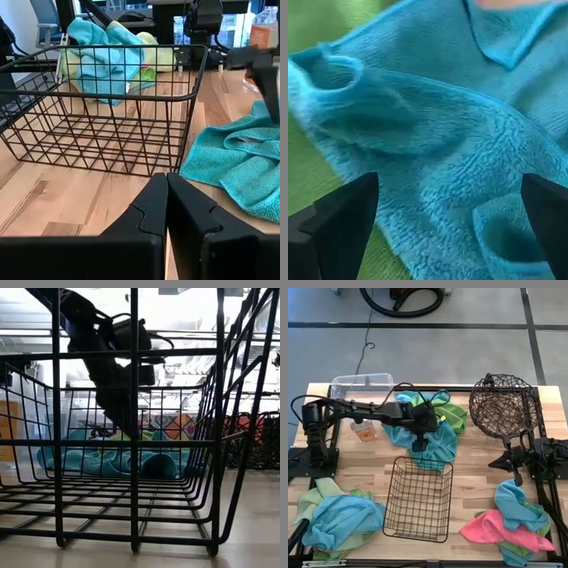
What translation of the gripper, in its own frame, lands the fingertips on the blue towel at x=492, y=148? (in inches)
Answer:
right: 0.8 in; up: 0.3 in; forward: 1.0 in
